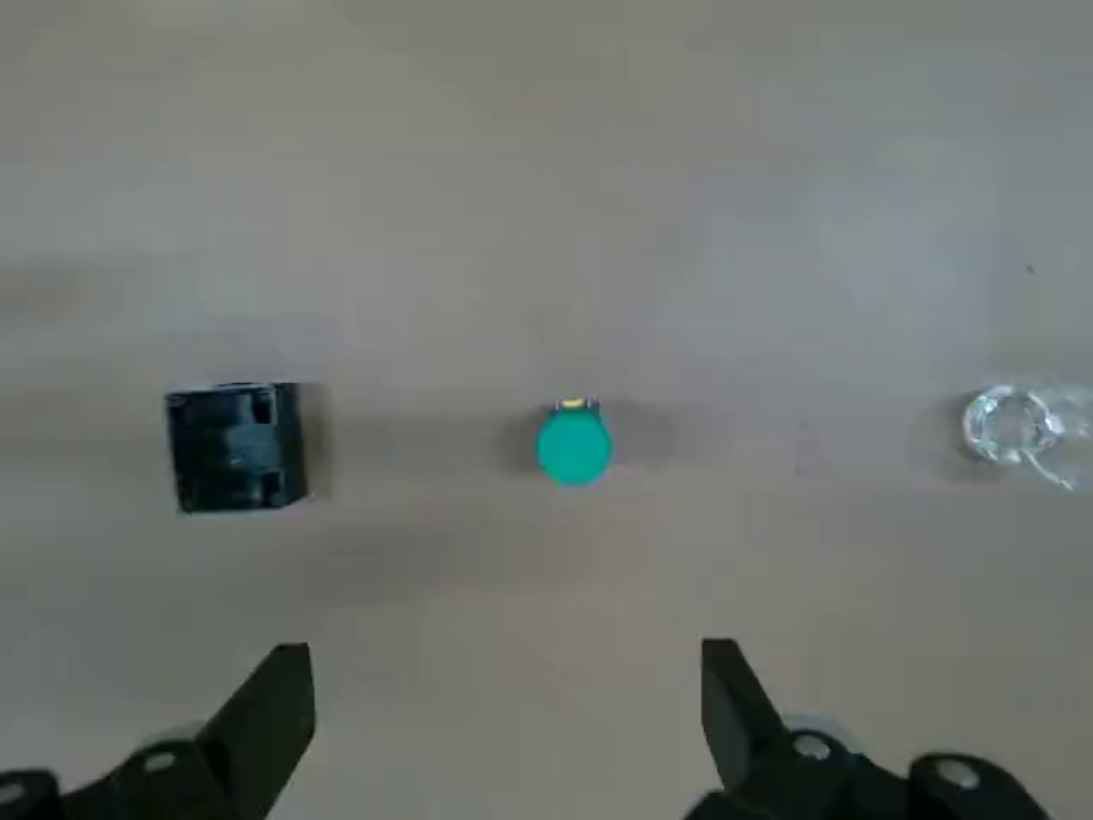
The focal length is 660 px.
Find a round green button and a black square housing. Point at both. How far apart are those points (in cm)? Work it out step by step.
Round green button: pixel (574, 439), depth ≈ 33.9 cm
Black square housing: pixel (236, 434), depth ≈ 40.4 cm
Gap in the image plane ≈ 20.5 cm
Depth gap = 40.4 - 33.9 = 6.5 cm
Total distance = sqrt(gap in the image plane^2 + depth gap^2) = sqrt(20.5^2 + 6.5^2) = 21.5 cm
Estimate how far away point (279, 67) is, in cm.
40.9
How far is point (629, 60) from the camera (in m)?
0.39
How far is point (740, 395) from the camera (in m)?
0.40
